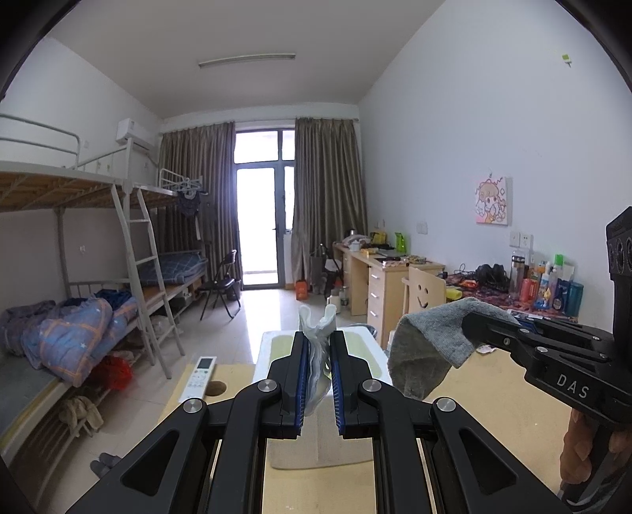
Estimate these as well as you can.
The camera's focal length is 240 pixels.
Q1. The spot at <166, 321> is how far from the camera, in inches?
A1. Its depth is about 73.5 in.

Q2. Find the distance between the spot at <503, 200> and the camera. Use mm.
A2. Close to 1095 mm.

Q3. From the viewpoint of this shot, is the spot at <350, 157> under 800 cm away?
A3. Yes.

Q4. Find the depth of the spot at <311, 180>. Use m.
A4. It's roughly 3.431 m from the lens.

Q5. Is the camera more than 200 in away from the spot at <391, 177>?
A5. No.

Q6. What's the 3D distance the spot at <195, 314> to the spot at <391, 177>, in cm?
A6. That's roughly 290.1 cm.

